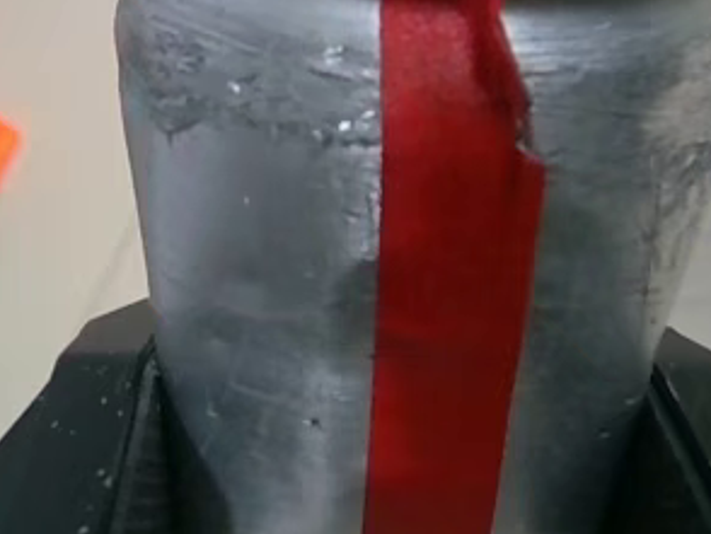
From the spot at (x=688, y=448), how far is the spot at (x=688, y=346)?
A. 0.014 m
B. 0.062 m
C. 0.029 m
A.
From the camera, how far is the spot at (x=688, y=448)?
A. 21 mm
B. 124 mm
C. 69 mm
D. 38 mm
C.
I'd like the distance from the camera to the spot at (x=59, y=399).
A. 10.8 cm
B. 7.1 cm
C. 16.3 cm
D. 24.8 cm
B.
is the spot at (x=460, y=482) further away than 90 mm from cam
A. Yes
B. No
B.
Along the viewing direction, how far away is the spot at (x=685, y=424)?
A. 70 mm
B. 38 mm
A.
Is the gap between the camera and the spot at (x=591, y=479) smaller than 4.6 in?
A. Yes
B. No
A.
